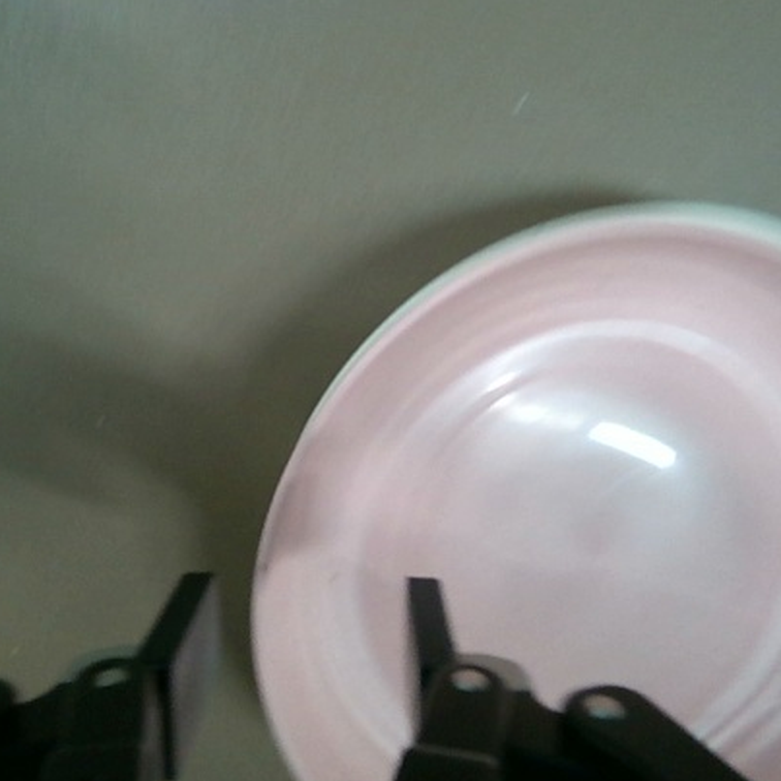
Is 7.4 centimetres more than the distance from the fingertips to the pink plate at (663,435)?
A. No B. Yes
A. No
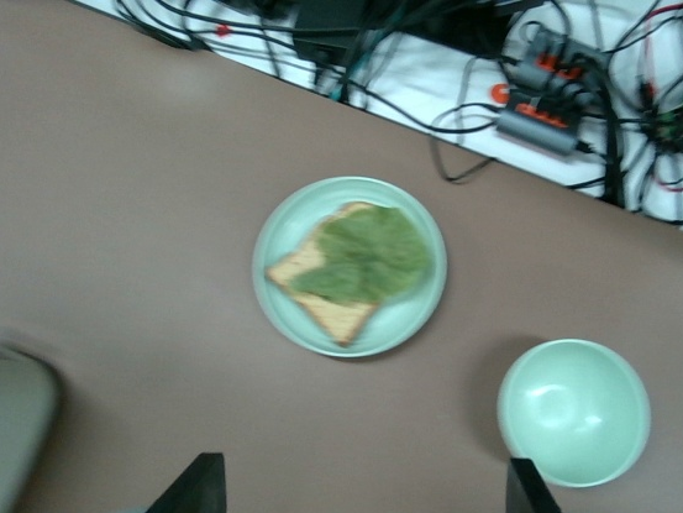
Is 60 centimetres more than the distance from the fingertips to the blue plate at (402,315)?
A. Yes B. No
A. Yes
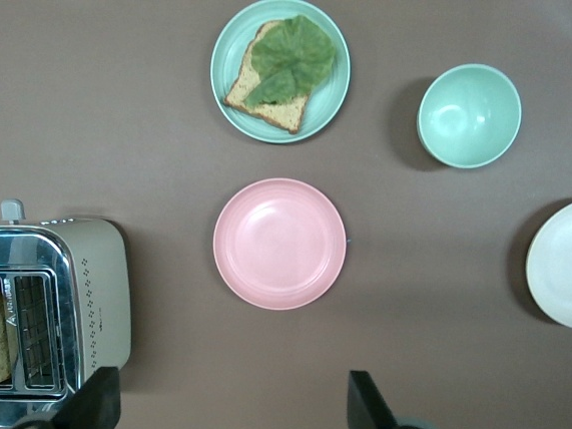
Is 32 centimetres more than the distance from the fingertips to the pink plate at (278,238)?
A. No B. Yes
A. No
